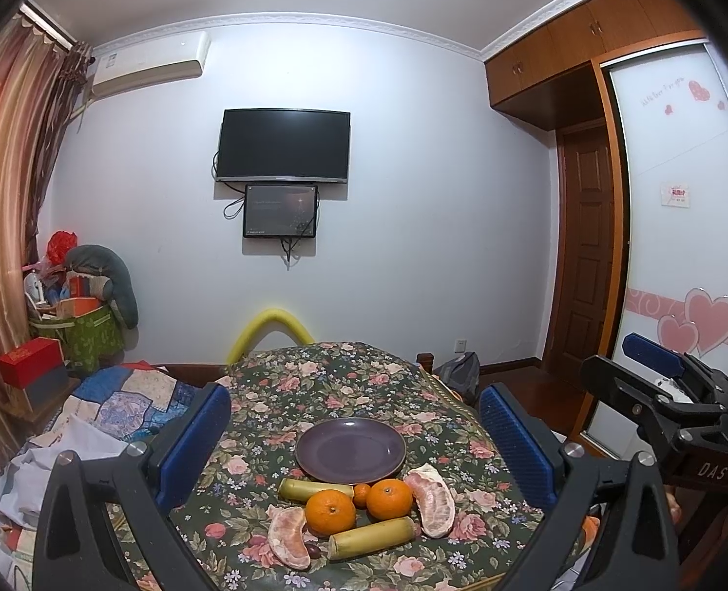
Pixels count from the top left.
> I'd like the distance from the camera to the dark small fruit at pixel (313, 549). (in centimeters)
26.0 centimeters
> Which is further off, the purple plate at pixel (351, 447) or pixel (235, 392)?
pixel (235, 392)
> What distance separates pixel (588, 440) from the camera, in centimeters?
107.5 centimeters
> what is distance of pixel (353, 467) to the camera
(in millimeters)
450 millimeters
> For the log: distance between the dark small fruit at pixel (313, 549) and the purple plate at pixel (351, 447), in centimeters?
24.8 centimeters
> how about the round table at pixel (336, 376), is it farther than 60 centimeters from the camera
yes
